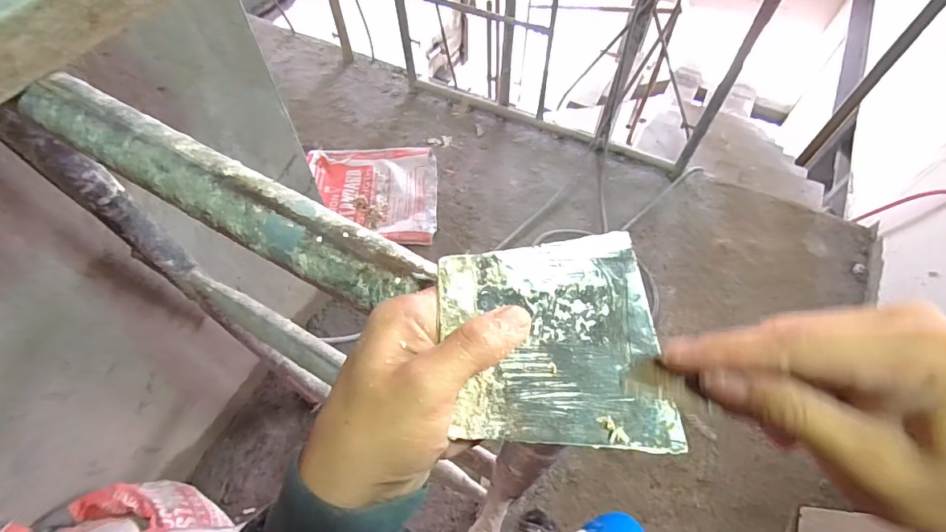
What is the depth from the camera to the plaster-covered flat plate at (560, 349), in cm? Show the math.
Edges: (440, 339), (658, 339)
Actual span across the view ≈ 9.9 cm
Apparent span = 658 - 440 = 218 px
Focal length ≈ 460 px
Depth = focal length · actual span / apparent span = 460 · 9.9 / 218 = 20.9 cm
